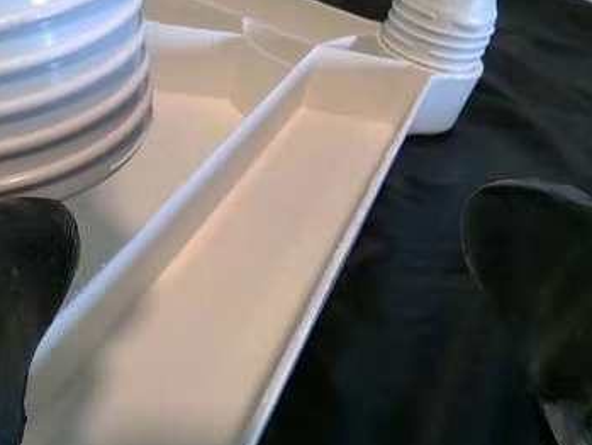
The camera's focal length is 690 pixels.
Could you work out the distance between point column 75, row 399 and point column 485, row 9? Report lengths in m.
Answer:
0.217
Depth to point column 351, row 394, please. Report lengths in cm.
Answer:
19.9
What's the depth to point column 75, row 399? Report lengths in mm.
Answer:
151
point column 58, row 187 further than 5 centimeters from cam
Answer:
yes
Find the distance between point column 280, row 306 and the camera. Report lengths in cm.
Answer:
18.8
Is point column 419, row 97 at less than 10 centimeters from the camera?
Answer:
no
